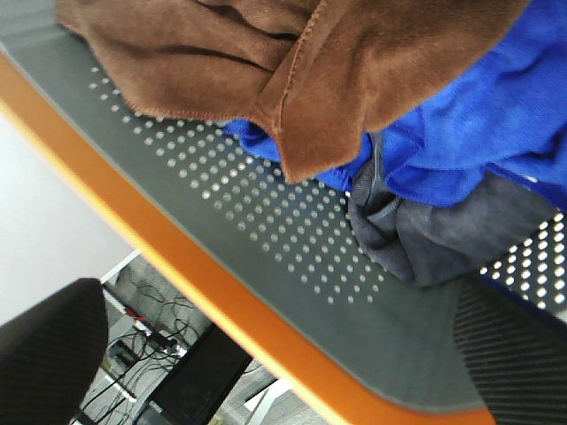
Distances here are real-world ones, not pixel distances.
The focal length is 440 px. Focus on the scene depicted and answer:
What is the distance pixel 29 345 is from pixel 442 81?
0.219 meters

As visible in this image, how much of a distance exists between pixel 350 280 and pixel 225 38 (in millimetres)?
173

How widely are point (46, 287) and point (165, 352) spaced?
80.16 inches

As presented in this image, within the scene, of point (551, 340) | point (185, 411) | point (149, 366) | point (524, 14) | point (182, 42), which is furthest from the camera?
point (149, 366)

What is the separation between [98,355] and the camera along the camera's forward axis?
11.5cm

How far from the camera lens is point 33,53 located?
286 millimetres

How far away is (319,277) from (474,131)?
128 mm

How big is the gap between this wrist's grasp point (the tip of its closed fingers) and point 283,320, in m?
0.141

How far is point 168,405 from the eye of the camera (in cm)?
152.3

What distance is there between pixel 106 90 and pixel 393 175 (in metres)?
0.203

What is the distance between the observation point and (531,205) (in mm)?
262

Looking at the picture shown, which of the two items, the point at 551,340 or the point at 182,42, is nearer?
the point at 551,340

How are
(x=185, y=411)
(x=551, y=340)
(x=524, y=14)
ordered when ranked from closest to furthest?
1. (x=551, y=340)
2. (x=524, y=14)
3. (x=185, y=411)

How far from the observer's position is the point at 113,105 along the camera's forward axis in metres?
0.295

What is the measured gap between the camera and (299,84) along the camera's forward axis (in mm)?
232

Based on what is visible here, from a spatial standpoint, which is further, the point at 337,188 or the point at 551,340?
the point at 337,188

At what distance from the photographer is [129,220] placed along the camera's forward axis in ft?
0.818

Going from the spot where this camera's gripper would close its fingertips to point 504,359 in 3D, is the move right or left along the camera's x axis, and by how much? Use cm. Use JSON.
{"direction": "right", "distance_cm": 5.0}

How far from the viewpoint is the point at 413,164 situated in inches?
11.24

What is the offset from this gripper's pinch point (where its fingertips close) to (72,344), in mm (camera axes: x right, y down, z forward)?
(-48, 3, -19)

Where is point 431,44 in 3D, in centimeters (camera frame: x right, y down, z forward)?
(7.6, -7.6, 22.4)

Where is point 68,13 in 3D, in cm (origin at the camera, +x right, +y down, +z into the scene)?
(-14.0, -11.8, 29.1)

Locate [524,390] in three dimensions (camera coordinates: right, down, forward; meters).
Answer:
(0.051, 0.042, 0.093)

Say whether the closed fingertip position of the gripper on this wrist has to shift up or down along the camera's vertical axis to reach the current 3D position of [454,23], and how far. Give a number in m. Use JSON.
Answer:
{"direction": "up", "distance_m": 0.115}

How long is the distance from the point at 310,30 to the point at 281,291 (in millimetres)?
150

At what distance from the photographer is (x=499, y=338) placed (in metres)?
0.102

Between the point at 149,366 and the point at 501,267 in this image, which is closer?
the point at 501,267
